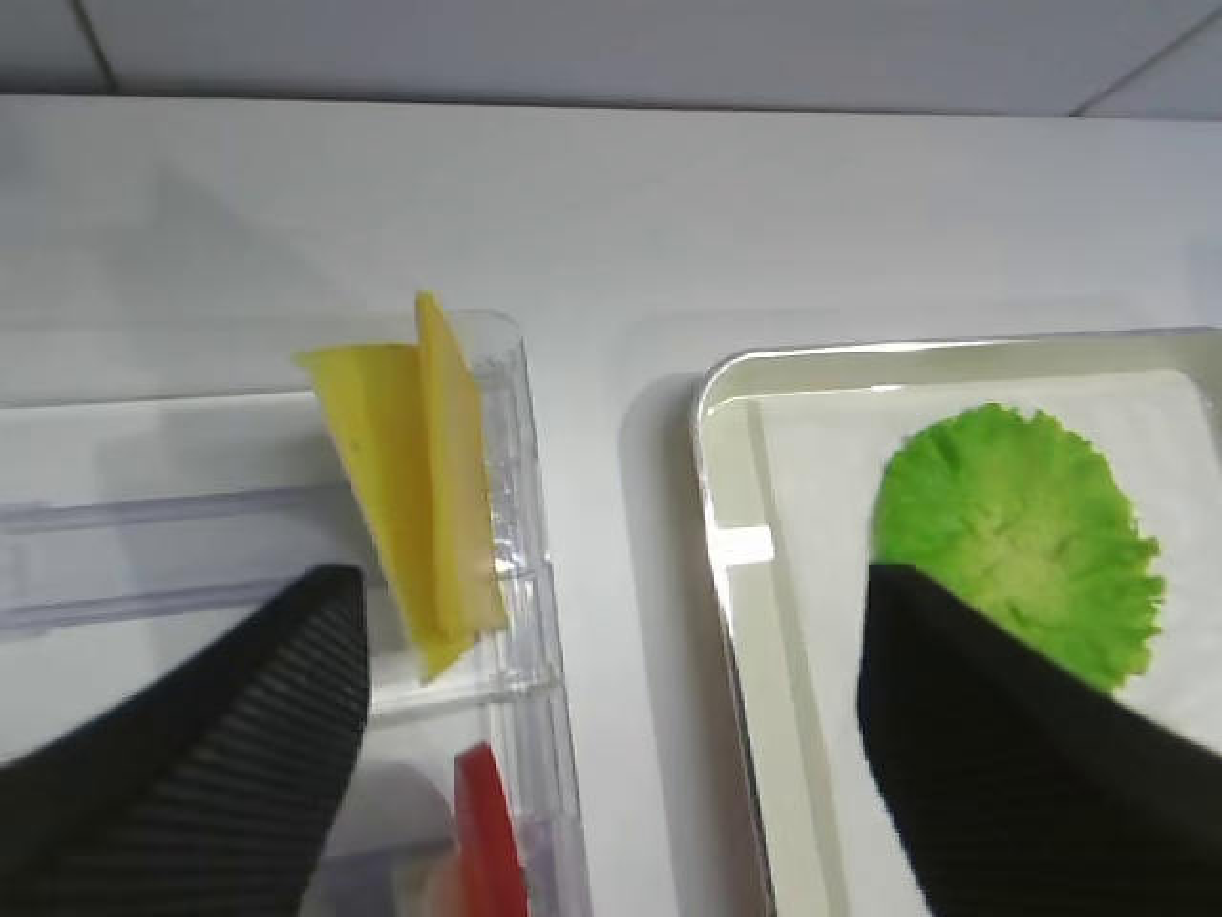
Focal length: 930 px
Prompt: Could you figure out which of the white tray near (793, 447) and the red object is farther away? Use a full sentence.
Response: Of the pair the white tray near (793, 447) and the red object, the one farther out is the white tray.

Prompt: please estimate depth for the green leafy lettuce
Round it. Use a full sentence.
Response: The estimated depth of the green leafy lettuce from the camera is 0.35 m.

